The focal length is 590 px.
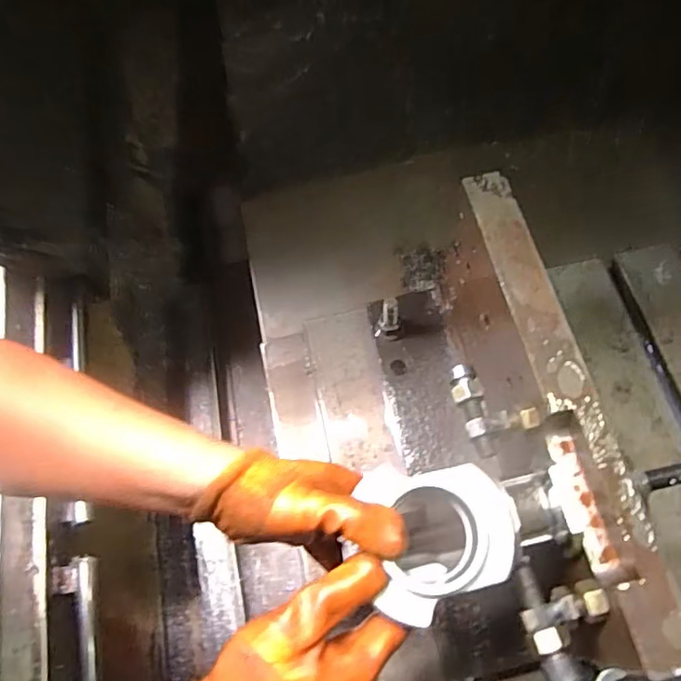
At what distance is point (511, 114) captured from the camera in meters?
1.24

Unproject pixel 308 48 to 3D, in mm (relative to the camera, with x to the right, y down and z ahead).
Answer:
(-57, -527, 1050)

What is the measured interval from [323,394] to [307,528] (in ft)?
1.08

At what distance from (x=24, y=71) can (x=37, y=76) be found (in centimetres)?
2.5

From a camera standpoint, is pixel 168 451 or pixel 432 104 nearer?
pixel 168 451

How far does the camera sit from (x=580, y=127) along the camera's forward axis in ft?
4.21

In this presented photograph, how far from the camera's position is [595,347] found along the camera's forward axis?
0.69 meters

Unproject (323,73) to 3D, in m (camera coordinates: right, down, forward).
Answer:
(-0.032, -0.514, 1.120)

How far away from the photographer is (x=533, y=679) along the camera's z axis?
564 mm

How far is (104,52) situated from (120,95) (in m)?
0.09

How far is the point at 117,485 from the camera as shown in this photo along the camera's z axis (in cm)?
40.6

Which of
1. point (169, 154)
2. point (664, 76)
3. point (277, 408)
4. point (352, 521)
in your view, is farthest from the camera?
point (169, 154)

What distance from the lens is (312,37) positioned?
1029 millimetres

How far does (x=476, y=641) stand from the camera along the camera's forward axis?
0.55m

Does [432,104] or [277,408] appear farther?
[432,104]

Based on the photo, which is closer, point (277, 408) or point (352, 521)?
point (352, 521)

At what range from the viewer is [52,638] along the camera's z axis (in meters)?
0.74

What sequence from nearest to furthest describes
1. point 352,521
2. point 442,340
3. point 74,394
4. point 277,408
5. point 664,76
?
point 352,521 < point 74,394 < point 442,340 < point 277,408 < point 664,76

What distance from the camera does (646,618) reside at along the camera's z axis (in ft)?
1.22

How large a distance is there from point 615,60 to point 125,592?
1.38m

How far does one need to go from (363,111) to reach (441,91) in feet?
0.55

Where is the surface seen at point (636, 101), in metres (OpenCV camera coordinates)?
(0.625, -0.504, 1.205)

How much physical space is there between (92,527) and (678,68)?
1.43 m
